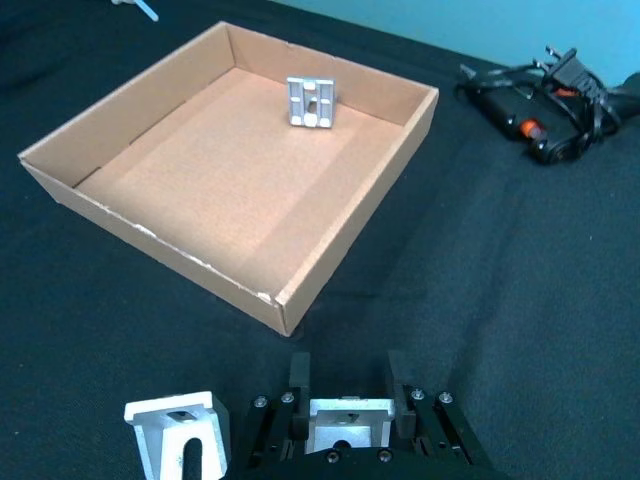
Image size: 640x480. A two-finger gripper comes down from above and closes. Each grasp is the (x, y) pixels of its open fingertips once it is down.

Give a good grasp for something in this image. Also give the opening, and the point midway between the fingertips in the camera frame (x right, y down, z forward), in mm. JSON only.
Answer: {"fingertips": [[330, 201], [379, 262]], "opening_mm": 55, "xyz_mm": [21, -7, 247]}

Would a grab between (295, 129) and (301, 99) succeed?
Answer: Yes

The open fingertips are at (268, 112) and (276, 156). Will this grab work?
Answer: No

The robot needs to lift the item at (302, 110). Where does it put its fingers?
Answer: [[271, 114], [353, 115]]

